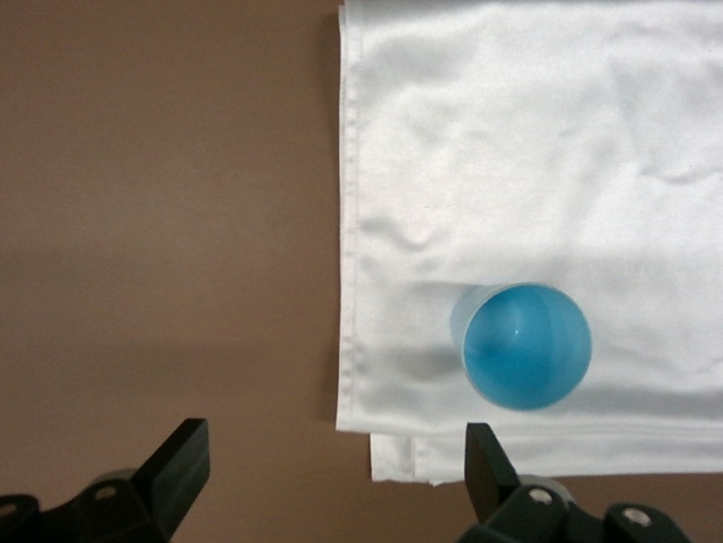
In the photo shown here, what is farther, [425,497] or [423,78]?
[425,497]

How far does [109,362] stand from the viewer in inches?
13.20

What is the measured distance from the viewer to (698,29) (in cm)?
31.7

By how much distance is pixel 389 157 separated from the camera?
12.70 inches

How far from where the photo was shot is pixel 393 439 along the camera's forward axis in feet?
1.113

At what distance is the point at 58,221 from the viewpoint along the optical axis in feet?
1.077

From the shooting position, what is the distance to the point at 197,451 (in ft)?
0.464

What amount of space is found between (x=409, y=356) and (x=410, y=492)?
111 mm

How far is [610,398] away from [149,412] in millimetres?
356

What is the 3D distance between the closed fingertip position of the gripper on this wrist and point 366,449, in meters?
0.193

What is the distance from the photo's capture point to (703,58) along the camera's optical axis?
32.0 cm

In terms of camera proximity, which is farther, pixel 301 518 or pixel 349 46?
pixel 301 518

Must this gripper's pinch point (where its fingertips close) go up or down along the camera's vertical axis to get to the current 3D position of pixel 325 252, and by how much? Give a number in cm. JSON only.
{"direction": "up", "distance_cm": 8.0}

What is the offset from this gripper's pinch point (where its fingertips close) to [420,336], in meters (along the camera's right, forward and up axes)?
(0.052, 0.167, 0.017)

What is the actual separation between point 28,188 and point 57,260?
58 mm

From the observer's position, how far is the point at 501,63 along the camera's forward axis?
1.038 ft

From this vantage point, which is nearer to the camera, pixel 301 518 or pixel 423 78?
pixel 423 78

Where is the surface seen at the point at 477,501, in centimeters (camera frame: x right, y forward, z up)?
(3.4, 13.2, -6.9)

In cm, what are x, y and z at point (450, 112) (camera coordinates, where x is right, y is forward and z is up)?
(6.2, 32.0, 12.0)

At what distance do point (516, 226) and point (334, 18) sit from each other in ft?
0.673

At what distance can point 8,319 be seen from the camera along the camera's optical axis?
33.2 centimetres

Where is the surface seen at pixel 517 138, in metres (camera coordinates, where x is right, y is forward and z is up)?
(0.114, 0.324, 0.102)

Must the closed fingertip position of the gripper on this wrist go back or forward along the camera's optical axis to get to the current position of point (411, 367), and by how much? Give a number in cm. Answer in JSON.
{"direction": "forward", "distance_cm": 16.6}

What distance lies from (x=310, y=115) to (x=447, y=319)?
0.184 meters

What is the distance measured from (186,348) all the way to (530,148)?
11.84 inches
